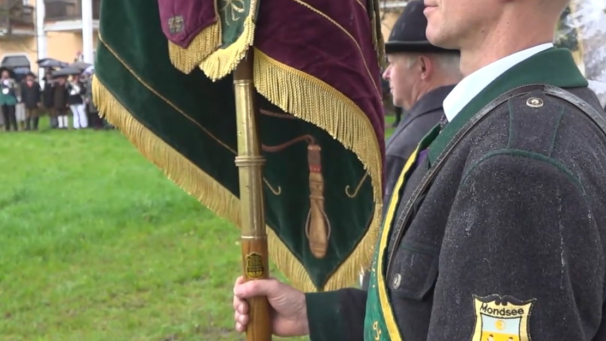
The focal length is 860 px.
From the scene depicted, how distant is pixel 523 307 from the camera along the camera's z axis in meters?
1.28

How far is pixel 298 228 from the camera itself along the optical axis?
304 cm

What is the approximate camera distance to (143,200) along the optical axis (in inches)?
404

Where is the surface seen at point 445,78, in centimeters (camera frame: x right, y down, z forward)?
(55, -35, 327)

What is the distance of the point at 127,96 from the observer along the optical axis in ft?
9.14

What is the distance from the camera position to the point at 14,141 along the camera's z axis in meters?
19.5

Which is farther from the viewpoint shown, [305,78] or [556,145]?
[305,78]

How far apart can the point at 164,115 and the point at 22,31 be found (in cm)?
4001

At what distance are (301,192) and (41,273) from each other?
196 inches

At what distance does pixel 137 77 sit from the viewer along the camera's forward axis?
110 inches

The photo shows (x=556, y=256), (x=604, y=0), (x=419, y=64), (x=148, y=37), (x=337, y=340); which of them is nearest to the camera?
(x=556, y=256)

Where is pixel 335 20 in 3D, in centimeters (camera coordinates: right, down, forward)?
(9, -42, 240)

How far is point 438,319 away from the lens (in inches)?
53.8

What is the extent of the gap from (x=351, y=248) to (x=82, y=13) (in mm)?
35467

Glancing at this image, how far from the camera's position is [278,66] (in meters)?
2.34

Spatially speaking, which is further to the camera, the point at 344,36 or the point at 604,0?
the point at 604,0

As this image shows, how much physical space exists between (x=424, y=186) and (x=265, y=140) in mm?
1489

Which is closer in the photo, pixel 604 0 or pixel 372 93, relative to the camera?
pixel 372 93

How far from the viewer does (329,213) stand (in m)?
2.95

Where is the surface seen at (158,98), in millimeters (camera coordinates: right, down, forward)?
(-475, -237, 2812)

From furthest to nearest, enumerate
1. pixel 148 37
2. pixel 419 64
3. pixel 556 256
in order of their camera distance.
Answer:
pixel 419 64, pixel 148 37, pixel 556 256

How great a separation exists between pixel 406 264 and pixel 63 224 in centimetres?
806

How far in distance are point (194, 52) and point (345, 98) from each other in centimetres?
46
